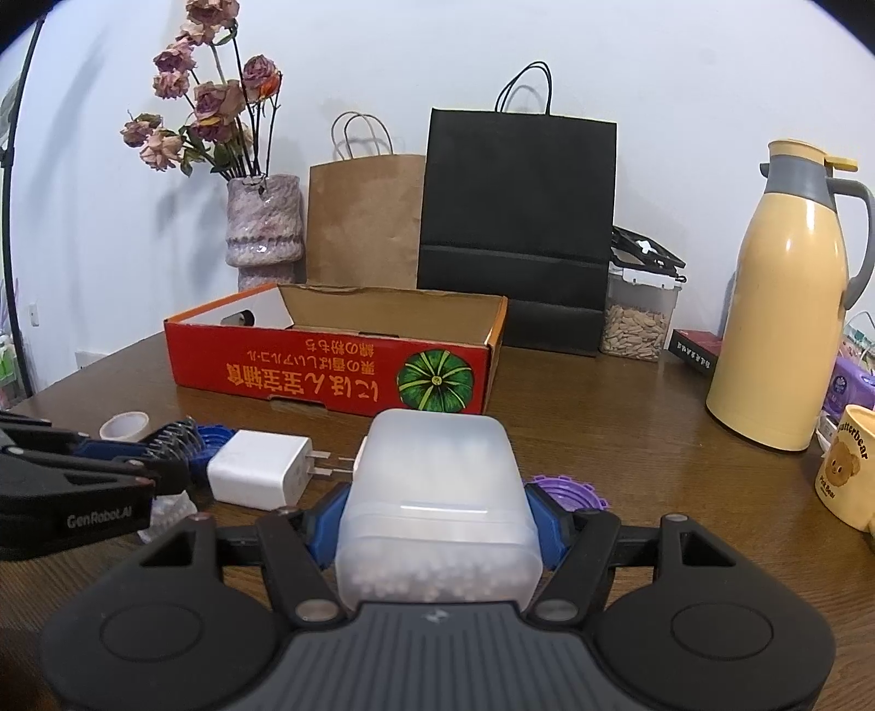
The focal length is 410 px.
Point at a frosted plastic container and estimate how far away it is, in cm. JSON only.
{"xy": [436, 524], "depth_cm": 10.5}
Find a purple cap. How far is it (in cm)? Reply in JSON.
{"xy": [572, 495], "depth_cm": 21.3}
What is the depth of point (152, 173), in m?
0.651
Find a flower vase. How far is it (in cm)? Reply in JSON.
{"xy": [266, 210], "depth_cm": 53.6}
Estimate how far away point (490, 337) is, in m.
0.306
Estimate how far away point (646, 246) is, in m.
0.484
